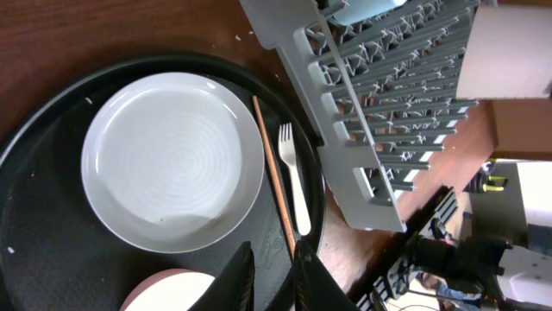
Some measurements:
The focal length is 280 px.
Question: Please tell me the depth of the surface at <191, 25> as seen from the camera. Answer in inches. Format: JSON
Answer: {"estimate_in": 12.4}

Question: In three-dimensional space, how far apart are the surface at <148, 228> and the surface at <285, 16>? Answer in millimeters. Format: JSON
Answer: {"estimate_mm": 272}

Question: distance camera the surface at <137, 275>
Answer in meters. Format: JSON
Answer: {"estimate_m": 0.285}

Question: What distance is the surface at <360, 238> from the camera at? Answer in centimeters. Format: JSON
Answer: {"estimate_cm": 48.5}

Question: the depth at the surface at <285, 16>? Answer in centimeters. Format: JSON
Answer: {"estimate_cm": 31.5}

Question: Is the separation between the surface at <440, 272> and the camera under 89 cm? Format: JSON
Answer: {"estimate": true}

